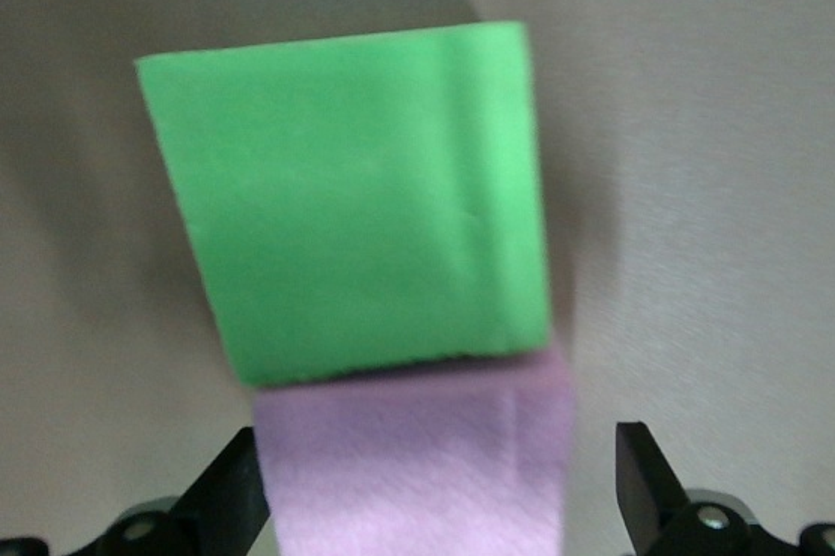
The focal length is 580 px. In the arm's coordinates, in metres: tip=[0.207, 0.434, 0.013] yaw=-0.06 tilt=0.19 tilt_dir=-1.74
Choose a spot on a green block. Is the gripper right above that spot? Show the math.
Green block: pixel (355, 173)
Spot straight below the gripper: (446, 433)
Offset right in the image ≈ -0.009 m
Offset up in the image ≈ 0.085 m
Image right, in the arm's axes = (cos(yaw), sin(yaw)) = (cos(-0.06), sin(-0.06)) = (0.998, -0.060)
Image up, in the arm's axes = (-sin(yaw), cos(yaw)) = (0.060, 0.998)
Move = offset right * image right + offset up * image up = -0.009 * (0.998, -0.060) + 0.085 * (0.060, 0.998) = (-0.004, 0.085) m
Goal = tip + move = (0.207, 0.434) + (-0.004, 0.085) = (0.203, 0.519) m
Distance to move = sqrt((-0.004)^2 + 0.085^2) = 0.085 m
Lined up (within 0.02 m)? 0.085 >= 0.02, so no
